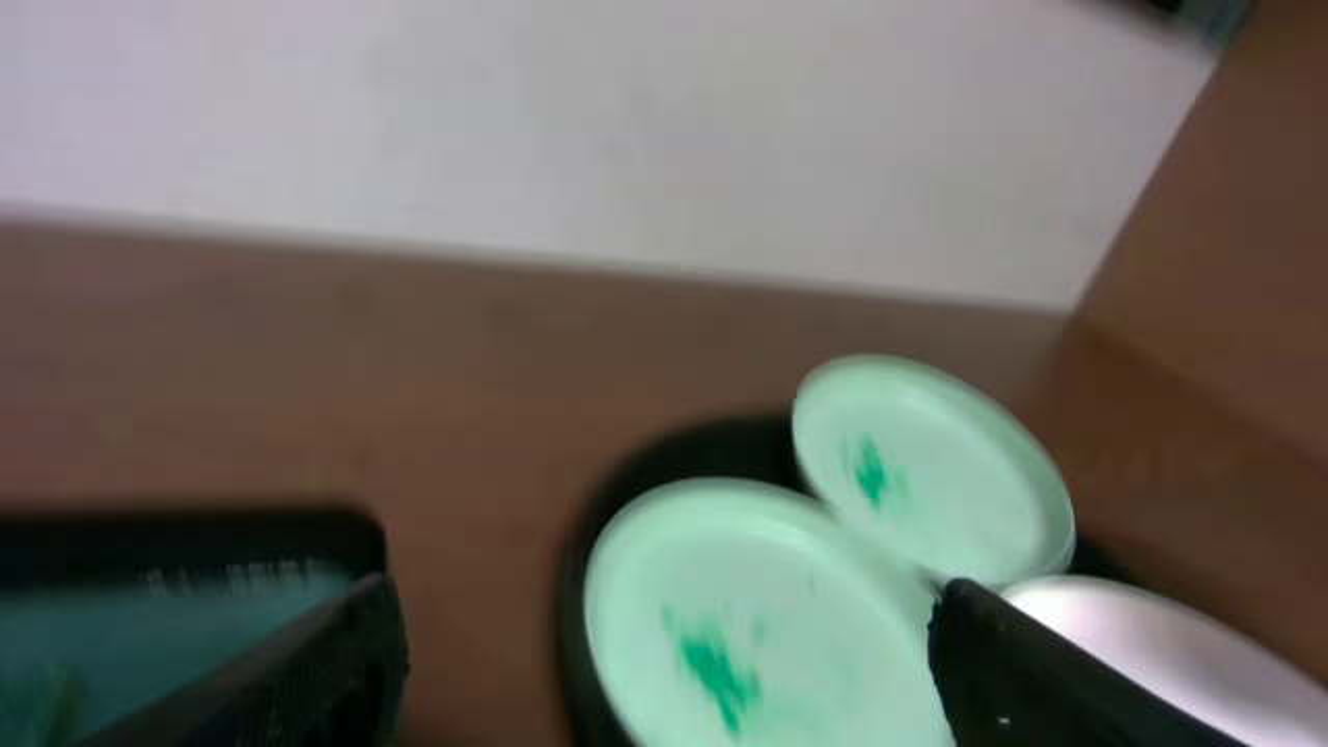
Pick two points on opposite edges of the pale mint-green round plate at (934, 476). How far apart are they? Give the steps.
Real span ~ 19.1 cm
Opposite edges: (798, 401), (1074, 544)
Span in pixels = sqrt((1074 - 798)**2 + (544 - 401)**2) = 311 px
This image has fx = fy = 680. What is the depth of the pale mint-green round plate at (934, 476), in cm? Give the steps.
Depth = focal length * real span / span in pixels = 680 * 19.1 / 311 = 41.8 cm
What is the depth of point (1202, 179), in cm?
73.5
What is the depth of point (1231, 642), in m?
0.38
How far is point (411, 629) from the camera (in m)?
0.27
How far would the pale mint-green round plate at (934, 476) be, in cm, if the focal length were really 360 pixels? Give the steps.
Depth = focal length * real span / span in pixels = 360 * 19.1 / 311 = 22.1 cm
